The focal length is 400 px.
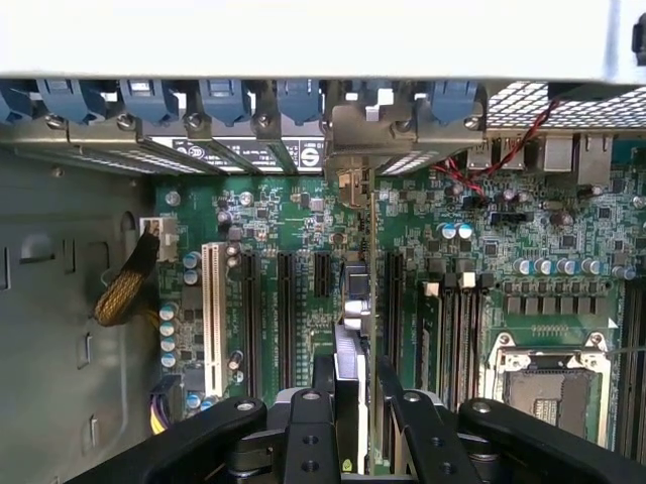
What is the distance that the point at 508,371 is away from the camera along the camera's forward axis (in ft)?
0.761

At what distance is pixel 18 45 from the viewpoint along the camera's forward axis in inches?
2.86

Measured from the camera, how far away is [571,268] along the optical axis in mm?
222

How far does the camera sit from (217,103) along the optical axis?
0.341ft

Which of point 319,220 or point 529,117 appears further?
point 319,220

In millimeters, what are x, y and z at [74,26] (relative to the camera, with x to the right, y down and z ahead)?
(-46, -41, 72)

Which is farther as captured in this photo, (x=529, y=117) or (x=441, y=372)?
(x=441, y=372)

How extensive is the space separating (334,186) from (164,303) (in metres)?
0.120

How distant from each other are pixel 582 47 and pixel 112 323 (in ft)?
0.606

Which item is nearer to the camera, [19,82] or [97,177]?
[19,82]

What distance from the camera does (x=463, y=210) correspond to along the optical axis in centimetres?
22.7

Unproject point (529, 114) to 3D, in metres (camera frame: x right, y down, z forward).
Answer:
(0.082, -0.053, 0.157)

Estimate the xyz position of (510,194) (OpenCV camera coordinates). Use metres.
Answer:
(0.102, -0.028, 0.214)

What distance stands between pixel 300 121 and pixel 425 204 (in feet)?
0.440

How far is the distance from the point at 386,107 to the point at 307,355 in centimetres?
16.0

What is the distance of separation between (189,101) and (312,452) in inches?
3.78

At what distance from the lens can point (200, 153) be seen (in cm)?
14.8

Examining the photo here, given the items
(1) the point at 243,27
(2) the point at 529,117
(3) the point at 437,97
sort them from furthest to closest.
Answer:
(2) the point at 529,117 > (3) the point at 437,97 > (1) the point at 243,27

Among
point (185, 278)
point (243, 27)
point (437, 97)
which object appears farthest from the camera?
point (185, 278)

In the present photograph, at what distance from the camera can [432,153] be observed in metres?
0.137

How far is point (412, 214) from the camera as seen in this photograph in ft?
0.749

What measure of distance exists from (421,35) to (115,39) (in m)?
0.057

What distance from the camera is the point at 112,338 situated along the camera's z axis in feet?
0.639
